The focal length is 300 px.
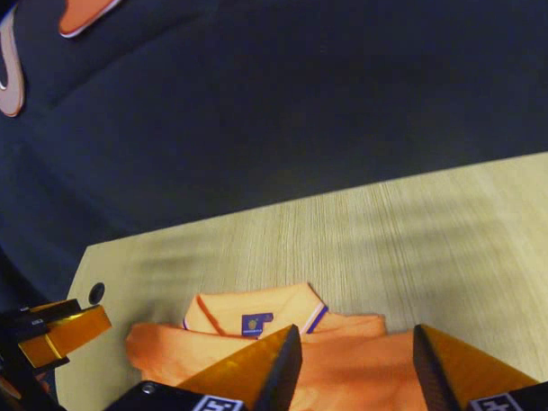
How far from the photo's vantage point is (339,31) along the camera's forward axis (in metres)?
0.209

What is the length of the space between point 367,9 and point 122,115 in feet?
0.972

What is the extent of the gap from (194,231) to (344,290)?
0.263 meters

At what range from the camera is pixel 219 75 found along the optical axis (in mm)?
261

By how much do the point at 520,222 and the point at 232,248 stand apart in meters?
0.356

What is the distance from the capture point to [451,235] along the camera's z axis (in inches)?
10.36

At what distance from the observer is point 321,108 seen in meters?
0.282

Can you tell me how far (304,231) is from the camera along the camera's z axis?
0.354 m

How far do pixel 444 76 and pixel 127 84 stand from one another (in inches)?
13.34

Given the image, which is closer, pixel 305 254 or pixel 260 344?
pixel 260 344

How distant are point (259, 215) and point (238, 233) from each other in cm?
4.1

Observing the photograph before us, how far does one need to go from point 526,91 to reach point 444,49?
0.122 meters

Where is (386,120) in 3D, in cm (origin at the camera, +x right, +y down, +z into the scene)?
(11.7, -10.6, 28.5)

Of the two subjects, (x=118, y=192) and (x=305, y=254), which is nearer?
(x=305, y=254)

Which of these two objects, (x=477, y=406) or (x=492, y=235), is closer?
(x=477, y=406)

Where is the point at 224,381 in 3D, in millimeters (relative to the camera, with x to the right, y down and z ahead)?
(-24, 75, 92)

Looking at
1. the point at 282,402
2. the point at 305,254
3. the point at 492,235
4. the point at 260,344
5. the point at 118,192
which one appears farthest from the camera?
the point at 118,192

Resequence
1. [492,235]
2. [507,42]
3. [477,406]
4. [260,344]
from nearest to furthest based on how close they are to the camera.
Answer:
1. [477,406]
2. [260,344]
3. [507,42]
4. [492,235]

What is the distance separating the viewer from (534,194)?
24.5 centimetres

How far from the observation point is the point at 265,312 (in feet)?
0.917

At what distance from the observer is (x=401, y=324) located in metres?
0.217

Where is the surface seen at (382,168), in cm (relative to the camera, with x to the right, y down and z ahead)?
(13.6, -5.4, 34.5)
